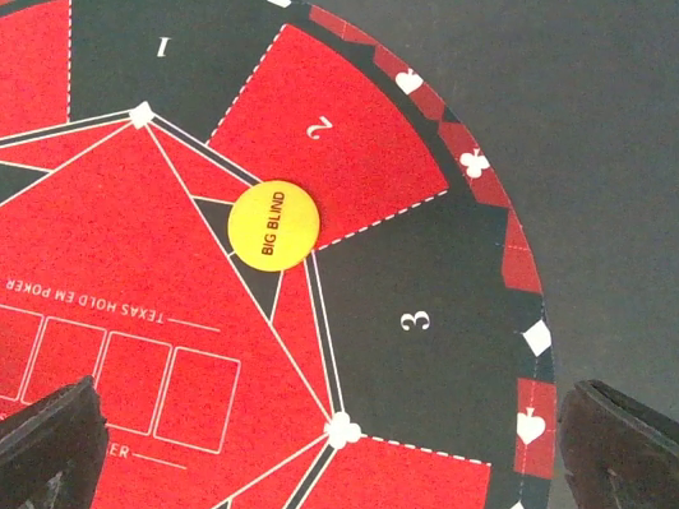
depth reading for the spot at <73, 427>	8.4 cm.
the spot at <185, 220>–the spot at <73, 427> distance	19.5 cm.
estimated depth of the spot at <541, 319>	24.9 cm.
the spot at <502, 313> to the spot at <541, 319> straight line	1.9 cm.
camera-to-spot at <502, 313> distance	25.1 cm.
camera depth of the spot at <677, 106>	27.0 cm.
the spot at <646, 319> observed depth	24.9 cm.
